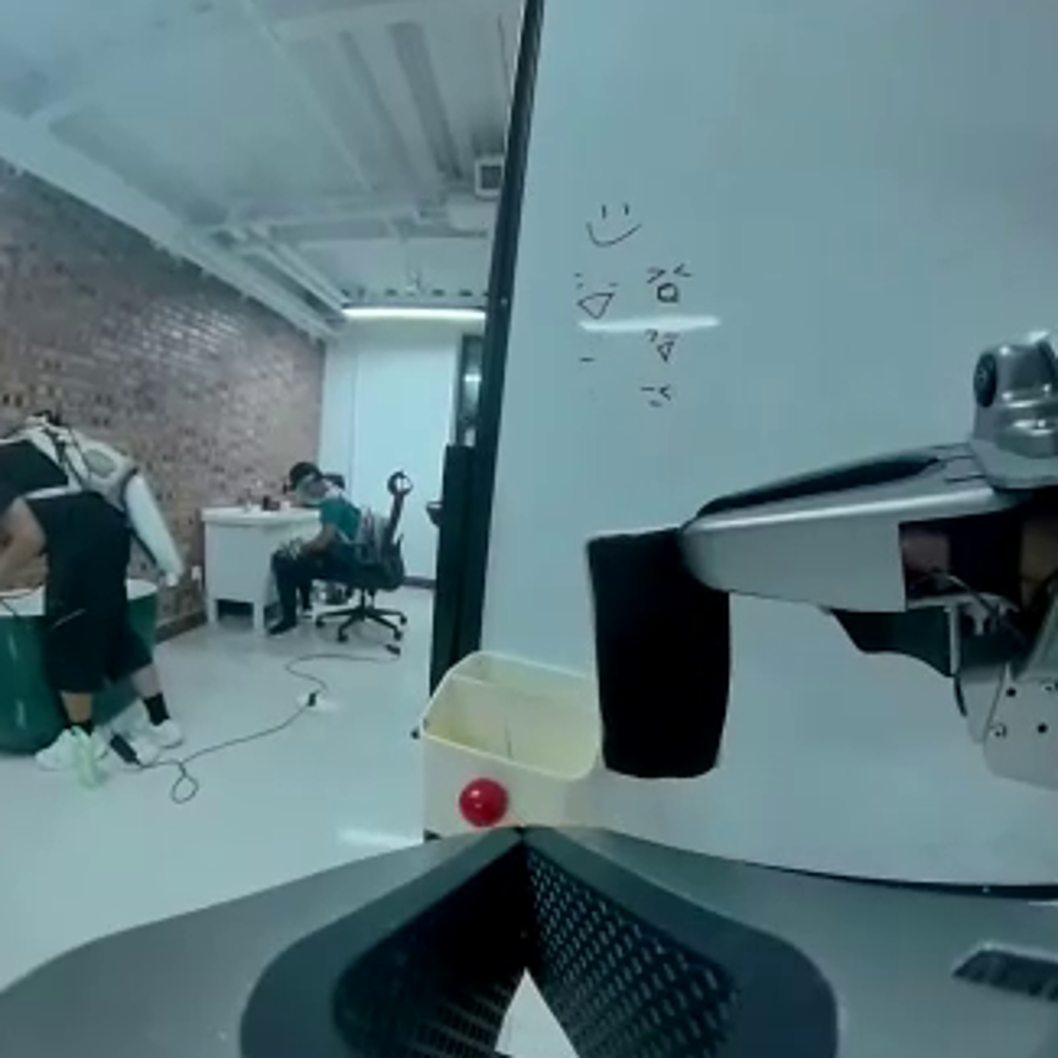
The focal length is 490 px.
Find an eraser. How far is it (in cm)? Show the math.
Position in the image: (659, 655)
Opposite edges: (598, 659), (731, 649)
Apparent size = √((731 - 598)² + (659 - 649)²) = 133 px
Real size ≈ 5.2 cm
Depth = focal length × real size / apparent size = 490 × 5.2 / 133 = 19.2 cm
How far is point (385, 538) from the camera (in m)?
3.43
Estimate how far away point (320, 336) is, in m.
3.93
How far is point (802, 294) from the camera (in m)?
0.29
